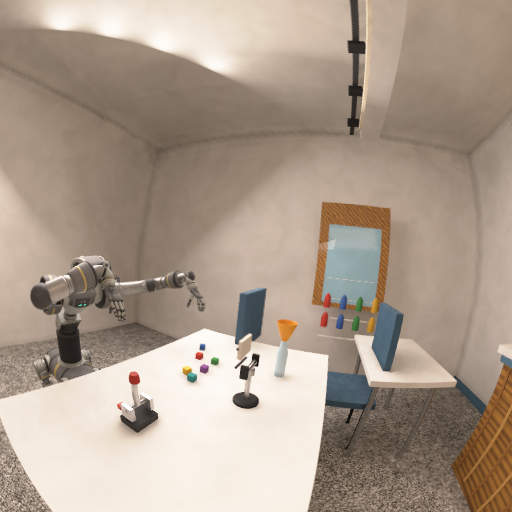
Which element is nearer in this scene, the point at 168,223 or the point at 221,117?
the point at 221,117

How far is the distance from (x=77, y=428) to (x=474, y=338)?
11.545 feet

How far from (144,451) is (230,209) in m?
2.808

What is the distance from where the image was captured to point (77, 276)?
0.611 metres

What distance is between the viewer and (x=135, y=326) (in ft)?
10.576

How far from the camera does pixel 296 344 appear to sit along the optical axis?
254.4cm

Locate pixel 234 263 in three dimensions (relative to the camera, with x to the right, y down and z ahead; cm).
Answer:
(-28.2, 9.8, 286.9)

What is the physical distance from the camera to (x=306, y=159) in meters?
2.629

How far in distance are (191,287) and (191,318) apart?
2016 mm

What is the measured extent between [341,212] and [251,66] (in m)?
1.802

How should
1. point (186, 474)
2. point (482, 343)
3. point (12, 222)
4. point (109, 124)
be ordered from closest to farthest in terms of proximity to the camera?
point (186, 474)
point (12, 222)
point (482, 343)
point (109, 124)

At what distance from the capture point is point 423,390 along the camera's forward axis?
1.773 metres

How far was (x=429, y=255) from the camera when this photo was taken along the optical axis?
2.070 metres

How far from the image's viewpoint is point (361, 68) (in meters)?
1.308

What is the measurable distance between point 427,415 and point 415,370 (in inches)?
43.93

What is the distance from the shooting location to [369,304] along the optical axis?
6.941 feet

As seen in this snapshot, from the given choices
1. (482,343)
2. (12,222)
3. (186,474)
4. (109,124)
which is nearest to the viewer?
(186,474)

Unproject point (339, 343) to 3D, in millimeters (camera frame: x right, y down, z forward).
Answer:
(1005, 1054, 2375)

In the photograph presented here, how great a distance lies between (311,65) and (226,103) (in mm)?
1144

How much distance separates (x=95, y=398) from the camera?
0.539 m

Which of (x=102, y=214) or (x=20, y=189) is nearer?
(x=20, y=189)

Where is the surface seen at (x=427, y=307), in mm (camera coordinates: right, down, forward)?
(2069, 621, 2039)
